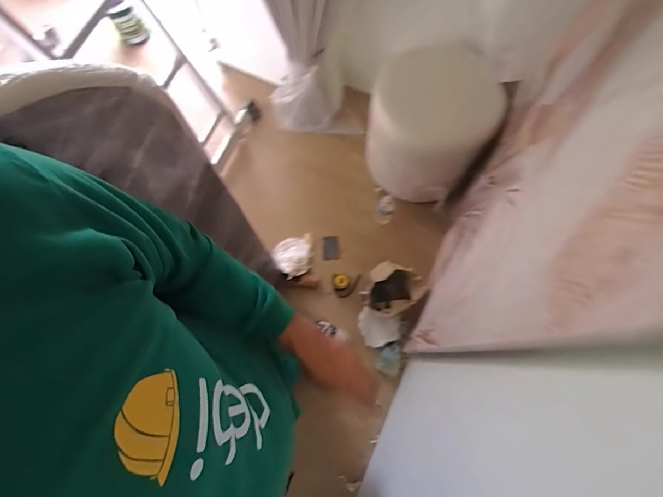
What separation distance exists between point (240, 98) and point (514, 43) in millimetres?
1533

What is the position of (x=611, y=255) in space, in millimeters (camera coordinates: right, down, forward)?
(296, 8, 386)

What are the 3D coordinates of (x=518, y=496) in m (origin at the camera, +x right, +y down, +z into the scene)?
(0.307, 0.408, 0.601)

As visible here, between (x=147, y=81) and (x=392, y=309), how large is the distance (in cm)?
113.0

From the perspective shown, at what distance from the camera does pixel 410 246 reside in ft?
5.117

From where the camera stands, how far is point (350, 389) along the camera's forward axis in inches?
22.11

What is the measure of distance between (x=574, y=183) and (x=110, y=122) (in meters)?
0.623

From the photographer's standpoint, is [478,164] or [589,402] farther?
[478,164]

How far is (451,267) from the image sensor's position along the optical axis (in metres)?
1.147

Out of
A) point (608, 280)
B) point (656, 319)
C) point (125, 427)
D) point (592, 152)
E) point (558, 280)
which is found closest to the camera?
point (125, 427)

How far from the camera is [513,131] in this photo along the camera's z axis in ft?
3.580

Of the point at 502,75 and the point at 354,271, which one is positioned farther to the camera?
the point at 354,271

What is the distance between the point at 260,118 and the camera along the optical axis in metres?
1.747

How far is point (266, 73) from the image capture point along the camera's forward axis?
1824 millimetres

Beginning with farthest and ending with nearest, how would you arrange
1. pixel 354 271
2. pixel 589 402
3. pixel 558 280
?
pixel 354 271 → pixel 589 402 → pixel 558 280

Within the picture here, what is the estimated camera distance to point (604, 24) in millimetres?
684

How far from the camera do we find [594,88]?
632mm

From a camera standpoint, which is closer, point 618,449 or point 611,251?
point 611,251

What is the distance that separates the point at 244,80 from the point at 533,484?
1922 millimetres

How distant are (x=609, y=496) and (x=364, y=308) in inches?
37.29

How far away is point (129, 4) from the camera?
1650 millimetres

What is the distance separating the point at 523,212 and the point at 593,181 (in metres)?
0.237

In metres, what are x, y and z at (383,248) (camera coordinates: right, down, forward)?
(0.229, -0.001, 1.603)
